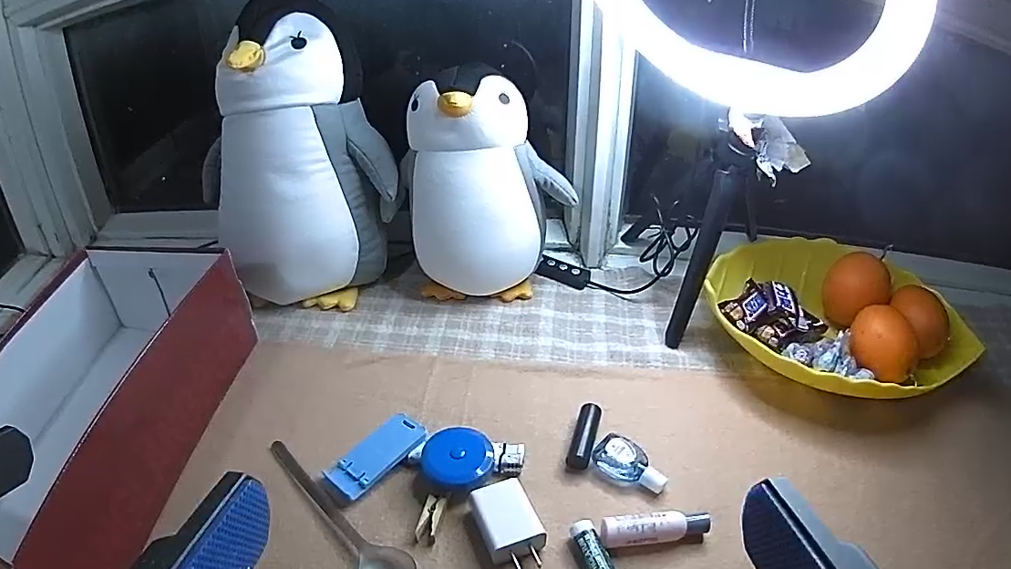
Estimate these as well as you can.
pos of the blue round tape measure relative to cam, x right, y down, z forward, in metres
(-0.031, 0.096, 0.370)

Roughly where is the white charger plug relative to the camera, in metres? Use x right, y down, z forward for the axes and give x, y, z.
(0.003, 0.127, 0.334)

